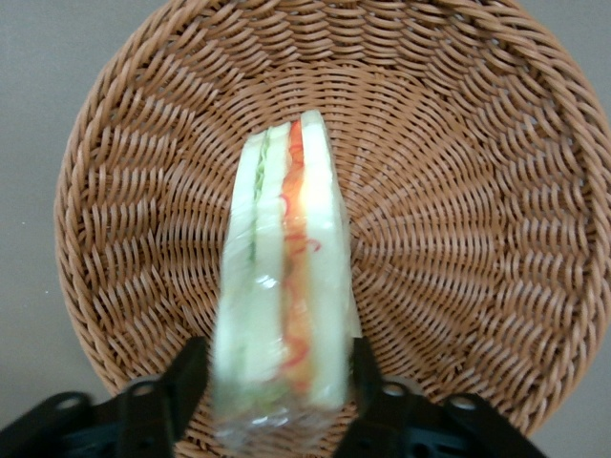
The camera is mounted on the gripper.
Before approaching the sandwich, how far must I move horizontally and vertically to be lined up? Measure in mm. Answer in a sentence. Go 2 mm right and 36 mm up.
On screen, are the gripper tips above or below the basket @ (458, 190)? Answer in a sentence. In the 2D image, the gripper tips are below the basket @ (458, 190).
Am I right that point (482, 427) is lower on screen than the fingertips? Yes.
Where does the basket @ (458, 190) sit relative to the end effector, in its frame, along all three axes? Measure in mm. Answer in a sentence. Go 102 mm right, 68 mm up and 69 mm forward.
